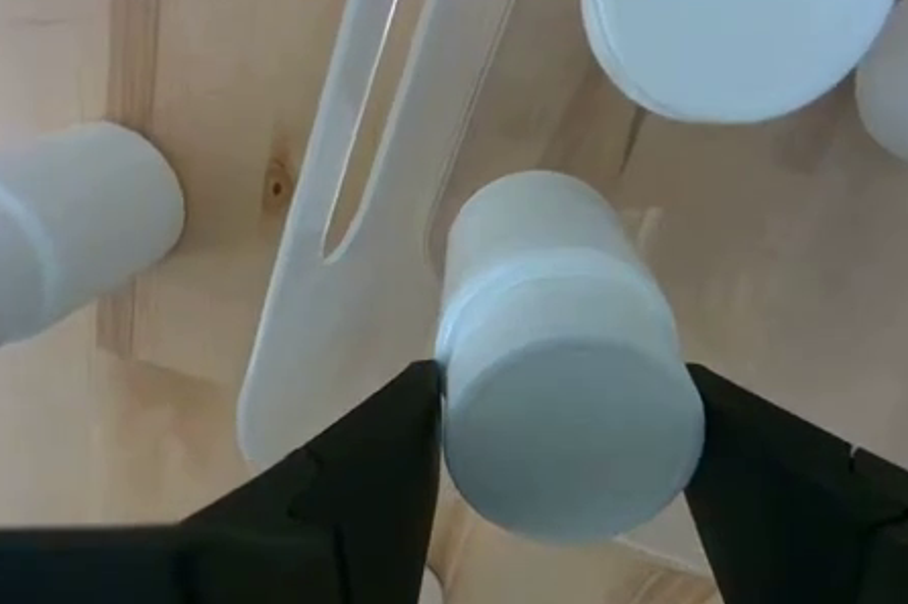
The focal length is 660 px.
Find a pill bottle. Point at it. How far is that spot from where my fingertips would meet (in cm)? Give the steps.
Where the fingertips would meet: pixel (559, 393), depth ≈ 11.0 cm
Pill bottle: pixel (558, 387), depth ≈ 8.8 cm
Ahead = object depth - fingertip depth = 8.8 - 11.0 = -2.2 cm
Right of the fingertips ≈ -0.2 cm
Down from the fingertips ≈ -0.5 cm
Distance = √(ahead² + right² + down²) = √((-2.2)² + (-0.2)² + (-0.5)²) = 2.3 cm
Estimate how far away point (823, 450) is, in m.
0.07
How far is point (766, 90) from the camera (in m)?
0.08
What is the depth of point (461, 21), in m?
0.16
